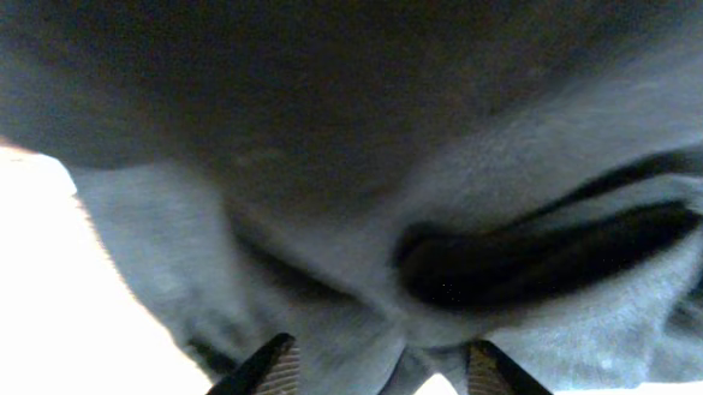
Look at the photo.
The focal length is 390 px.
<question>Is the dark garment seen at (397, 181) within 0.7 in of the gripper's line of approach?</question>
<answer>No.</answer>
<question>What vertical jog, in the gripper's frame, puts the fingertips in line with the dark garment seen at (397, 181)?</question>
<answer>Up by 1.5 in.</answer>
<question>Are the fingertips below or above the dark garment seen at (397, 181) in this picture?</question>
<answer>Below.</answer>
